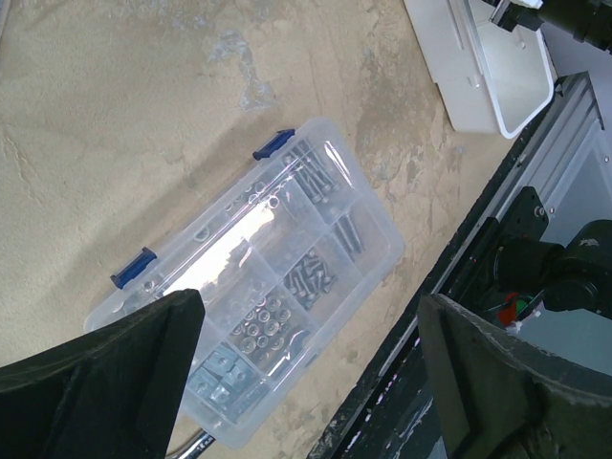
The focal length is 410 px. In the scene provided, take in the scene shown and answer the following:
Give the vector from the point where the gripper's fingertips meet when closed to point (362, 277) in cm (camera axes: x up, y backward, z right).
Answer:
(-1.3, -17.2, 4.3)

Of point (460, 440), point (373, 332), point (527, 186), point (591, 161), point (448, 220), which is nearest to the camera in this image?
point (460, 440)

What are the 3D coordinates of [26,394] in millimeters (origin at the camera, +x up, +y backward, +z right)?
(-25, -65, -43)

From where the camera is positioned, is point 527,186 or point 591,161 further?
point 591,161

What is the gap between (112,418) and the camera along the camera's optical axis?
0.090 m

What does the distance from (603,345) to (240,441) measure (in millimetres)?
633

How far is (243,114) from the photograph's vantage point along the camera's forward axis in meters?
0.301

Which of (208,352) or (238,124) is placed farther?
(238,124)

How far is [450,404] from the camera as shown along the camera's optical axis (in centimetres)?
11.1

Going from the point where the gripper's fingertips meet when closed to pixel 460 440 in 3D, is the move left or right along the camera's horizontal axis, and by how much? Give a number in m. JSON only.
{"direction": "right", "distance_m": 0.038}

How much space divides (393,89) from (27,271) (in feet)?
1.022

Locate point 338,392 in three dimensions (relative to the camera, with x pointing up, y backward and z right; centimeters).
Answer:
(-14.9, -37.6, 3.0)

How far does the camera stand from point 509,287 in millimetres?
454

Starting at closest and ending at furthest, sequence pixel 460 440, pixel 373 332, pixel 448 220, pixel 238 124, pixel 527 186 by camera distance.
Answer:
pixel 460 440 < pixel 238 124 < pixel 373 332 < pixel 448 220 < pixel 527 186

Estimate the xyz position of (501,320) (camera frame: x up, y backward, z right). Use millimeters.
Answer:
(-110, -483, 236)

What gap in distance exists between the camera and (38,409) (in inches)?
2.68

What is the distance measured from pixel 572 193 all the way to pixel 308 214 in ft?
1.496

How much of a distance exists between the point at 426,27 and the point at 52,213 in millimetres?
328

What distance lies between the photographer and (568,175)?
54.2 centimetres

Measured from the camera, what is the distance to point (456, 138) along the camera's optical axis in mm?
425

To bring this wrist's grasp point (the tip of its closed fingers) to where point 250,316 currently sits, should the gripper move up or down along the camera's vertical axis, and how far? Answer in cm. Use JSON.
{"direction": "down", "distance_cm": 3.4}

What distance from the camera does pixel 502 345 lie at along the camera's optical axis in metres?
0.090

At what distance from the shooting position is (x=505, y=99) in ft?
1.337

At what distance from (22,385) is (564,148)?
626 mm

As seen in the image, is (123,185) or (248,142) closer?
(123,185)

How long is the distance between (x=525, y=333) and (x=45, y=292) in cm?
52.2

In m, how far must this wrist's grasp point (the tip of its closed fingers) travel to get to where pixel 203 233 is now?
0.124
